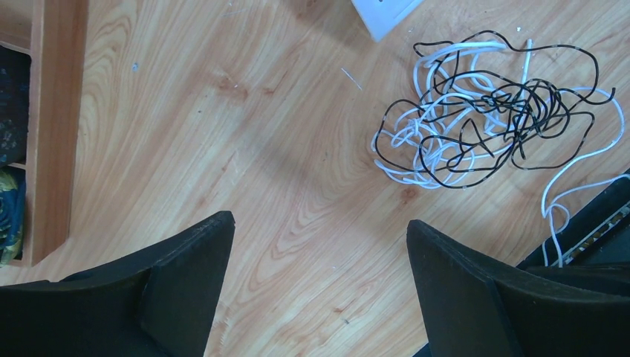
Input: In this picture, how far from the camera is the point at <590, 168>? [centimeters] Roughly is fine.
Output: 25
Input: Is the gap between the camera and the point at <117, 189> smaller than 20 centimetres? Write 1 for yes and 0 for no.
Output: 0
Input: Estimate depth: the point at <517, 224>. [centimeters] Roughly is fine.
Output: 27
